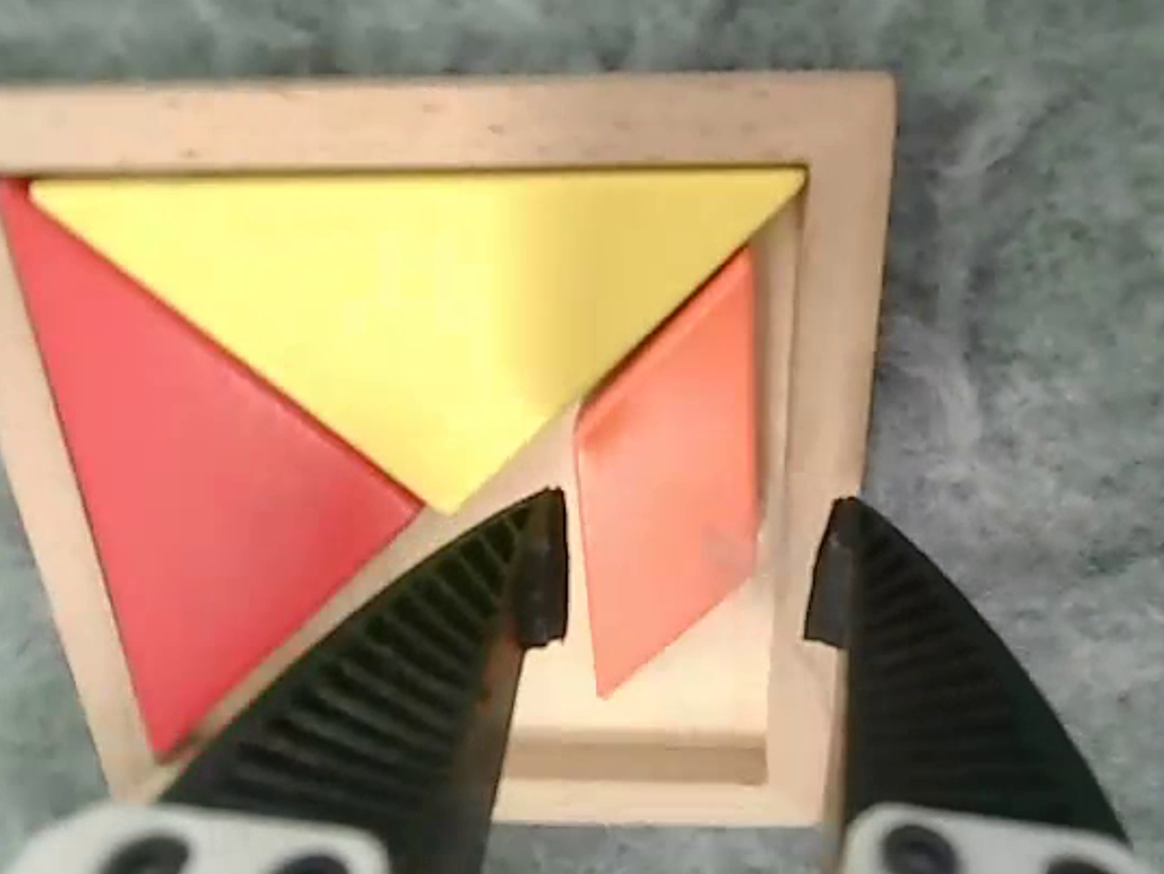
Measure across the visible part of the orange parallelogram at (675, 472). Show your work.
True size: about 2.4 cm
Edge pixels: (578, 474), (755, 471)
Size in pixels = sqrt((755 - 578)^2 + (474 - 471)^2) = 177 px
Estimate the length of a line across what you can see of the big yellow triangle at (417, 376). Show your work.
True size: about 4.5 cm
Edge pixels: (416, 171), (419, 497)
Size in pixels = sqrt((419 - 416)^2 + (497 - 171)^2) = 326 px
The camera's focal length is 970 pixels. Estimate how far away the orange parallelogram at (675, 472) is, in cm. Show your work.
Distance from the camera = focal length * true size / size in pixels = 970 * 2.4 / 177 = 13.2 cm
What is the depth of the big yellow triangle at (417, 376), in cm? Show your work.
Distance from the camera = focal length * true size / size in pixels = 970 * 4.5 / 326 = 13.4 cm
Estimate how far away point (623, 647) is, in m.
0.15
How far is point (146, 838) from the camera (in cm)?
7.3
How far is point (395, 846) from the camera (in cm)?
7.7
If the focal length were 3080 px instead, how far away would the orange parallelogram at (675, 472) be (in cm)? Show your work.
Distance from the camera = focal length * true size / size in pixels = 3080 * 2.4 / 177 = 41.8 cm
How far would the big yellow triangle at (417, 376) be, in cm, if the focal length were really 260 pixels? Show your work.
Distance from the camera = focal length * true size / size in pixels = 260 * 4.5 / 326 = 3.6 cm
